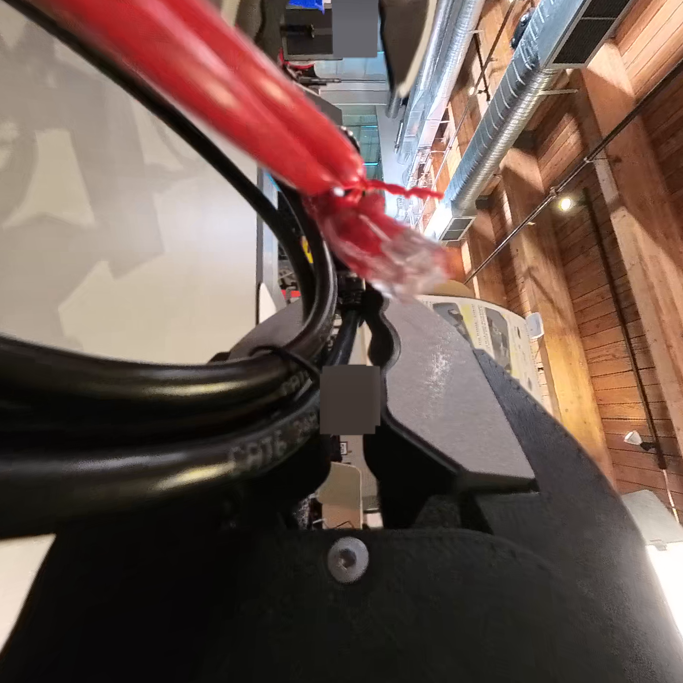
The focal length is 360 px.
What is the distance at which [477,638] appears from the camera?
0.149ft

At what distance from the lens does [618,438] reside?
3.119m

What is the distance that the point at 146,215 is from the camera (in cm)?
18.0

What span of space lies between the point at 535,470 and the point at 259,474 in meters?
0.049

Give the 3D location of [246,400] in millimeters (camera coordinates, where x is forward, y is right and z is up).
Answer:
(62, -16, -10)

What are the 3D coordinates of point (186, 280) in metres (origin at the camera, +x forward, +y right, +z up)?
(0.231, -0.099, 0.041)

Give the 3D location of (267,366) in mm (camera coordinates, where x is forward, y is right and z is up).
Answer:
(69, -14, -4)

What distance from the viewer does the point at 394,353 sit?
0.094 metres

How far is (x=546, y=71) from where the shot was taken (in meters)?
2.480

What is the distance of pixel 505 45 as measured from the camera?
12.952 feet

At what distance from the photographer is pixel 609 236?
297.5cm

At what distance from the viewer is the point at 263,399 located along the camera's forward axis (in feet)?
0.217

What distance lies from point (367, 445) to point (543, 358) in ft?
12.992

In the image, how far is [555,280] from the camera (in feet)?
11.729

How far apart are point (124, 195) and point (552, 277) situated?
4.167 meters

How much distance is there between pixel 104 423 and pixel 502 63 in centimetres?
559.3

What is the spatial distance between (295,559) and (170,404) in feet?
0.091

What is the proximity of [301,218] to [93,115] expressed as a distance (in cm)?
10.7
